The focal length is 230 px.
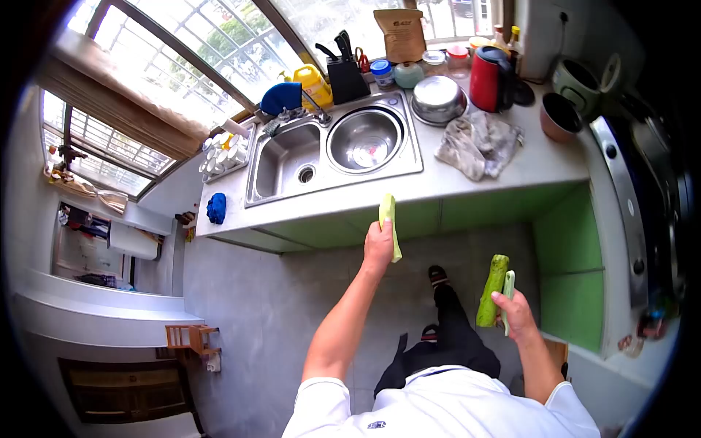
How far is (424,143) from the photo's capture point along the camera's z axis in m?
0.682

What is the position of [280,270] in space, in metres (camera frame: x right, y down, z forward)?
(-0.554, 0.349, 1.714)

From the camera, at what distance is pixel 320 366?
0.338 metres

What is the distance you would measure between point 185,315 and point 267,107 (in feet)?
8.546

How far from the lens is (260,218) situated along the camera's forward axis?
34.04 inches

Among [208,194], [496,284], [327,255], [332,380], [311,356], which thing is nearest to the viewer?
[332,380]

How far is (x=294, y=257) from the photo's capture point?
1.691 metres

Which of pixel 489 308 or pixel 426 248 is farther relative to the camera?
pixel 426 248

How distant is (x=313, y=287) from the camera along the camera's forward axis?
5.042 feet

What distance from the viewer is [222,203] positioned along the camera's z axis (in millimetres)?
945

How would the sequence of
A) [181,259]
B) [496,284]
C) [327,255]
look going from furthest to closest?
[181,259] → [327,255] → [496,284]

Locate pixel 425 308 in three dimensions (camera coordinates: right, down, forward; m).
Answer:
(0.455, 0.496, 1.239)

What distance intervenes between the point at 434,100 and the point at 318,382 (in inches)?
31.77

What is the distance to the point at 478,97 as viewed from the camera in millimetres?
601

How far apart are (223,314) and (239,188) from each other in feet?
5.136

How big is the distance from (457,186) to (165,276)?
315.1 centimetres

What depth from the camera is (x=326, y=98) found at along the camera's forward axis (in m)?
0.845

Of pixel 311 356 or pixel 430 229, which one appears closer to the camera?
pixel 311 356

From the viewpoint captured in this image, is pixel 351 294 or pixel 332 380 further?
pixel 351 294

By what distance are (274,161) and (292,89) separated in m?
0.464

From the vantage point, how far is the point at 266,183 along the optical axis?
3.363ft

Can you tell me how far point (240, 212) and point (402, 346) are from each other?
84.3 centimetres

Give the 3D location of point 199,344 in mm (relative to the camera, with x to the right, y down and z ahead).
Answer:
(-1415, 1116, 1540)
